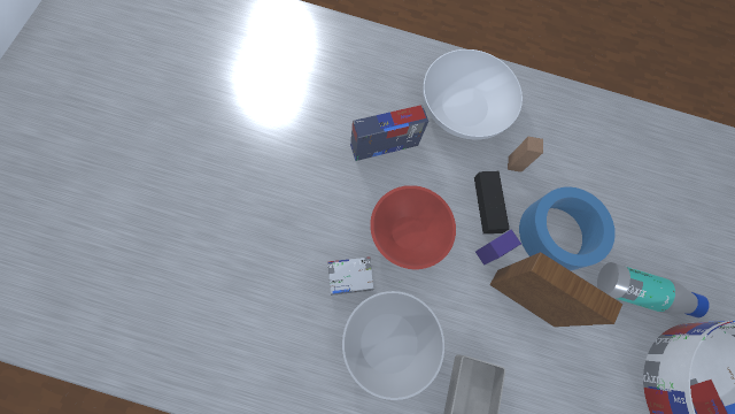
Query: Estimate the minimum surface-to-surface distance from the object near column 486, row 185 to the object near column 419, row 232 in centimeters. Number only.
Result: 4.9
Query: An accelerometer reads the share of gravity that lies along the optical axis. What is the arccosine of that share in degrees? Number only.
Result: 18
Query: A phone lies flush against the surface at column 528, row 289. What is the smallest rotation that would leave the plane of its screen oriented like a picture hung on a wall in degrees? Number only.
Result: 0
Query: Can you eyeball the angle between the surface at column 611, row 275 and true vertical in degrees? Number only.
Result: 0
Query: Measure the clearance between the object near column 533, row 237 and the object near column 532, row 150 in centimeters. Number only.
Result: 4.7
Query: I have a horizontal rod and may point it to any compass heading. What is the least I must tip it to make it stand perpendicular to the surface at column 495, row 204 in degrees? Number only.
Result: 90
